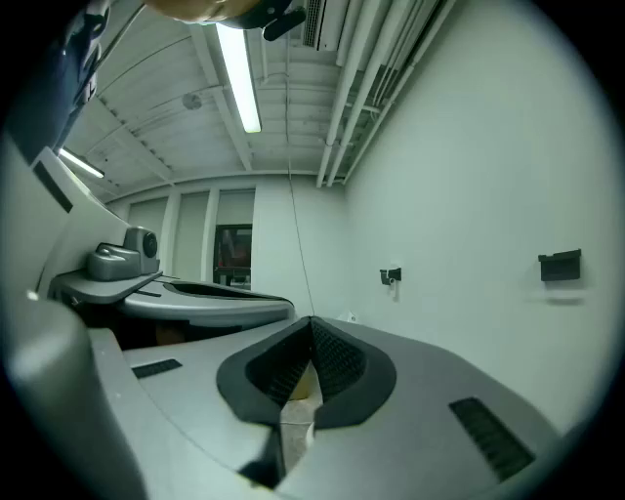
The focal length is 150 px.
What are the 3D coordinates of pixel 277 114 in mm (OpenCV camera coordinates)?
(-418, -1621, 1406)

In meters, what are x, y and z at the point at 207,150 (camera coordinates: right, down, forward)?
(-1.604, -1.486, 1.731)

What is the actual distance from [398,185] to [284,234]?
1696 millimetres

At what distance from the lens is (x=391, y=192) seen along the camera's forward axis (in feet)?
3.994

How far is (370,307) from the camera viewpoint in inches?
63.62

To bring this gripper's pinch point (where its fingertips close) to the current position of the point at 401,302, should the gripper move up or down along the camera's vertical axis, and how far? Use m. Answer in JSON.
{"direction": "down", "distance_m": 0.403}

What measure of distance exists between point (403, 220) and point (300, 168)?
6.219 feet

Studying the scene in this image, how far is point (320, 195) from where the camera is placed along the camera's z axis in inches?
95.80

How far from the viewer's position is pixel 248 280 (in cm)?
242.5

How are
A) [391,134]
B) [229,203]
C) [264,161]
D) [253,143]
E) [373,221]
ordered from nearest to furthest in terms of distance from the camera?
[391,134] → [373,221] → [253,143] → [264,161] → [229,203]

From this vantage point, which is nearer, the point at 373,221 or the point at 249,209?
the point at 373,221

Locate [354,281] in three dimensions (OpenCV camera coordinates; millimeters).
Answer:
(634, 505, 2108)

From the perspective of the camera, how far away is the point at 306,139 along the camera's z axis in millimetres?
1798

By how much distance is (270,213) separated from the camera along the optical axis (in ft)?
7.586

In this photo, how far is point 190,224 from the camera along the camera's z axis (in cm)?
230.5

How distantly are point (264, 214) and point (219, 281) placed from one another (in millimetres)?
1487

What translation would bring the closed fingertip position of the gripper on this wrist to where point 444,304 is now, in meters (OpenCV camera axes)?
(0.791, 0.281, 0.557)

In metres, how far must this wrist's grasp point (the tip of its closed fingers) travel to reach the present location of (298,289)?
2.146

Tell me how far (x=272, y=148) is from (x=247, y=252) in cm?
175.6

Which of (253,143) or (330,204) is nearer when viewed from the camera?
(253,143)

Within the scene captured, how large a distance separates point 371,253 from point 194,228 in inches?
117.22

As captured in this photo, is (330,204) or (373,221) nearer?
(373,221)

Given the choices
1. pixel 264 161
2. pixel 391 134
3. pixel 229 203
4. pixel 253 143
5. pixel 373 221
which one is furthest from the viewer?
pixel 229 203

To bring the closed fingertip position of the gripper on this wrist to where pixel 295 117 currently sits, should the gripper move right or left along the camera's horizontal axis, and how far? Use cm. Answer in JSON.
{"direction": "left", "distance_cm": 20.0}

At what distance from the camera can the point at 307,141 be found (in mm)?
1826

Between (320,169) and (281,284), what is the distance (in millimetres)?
1801

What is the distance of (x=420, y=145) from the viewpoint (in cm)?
78.1
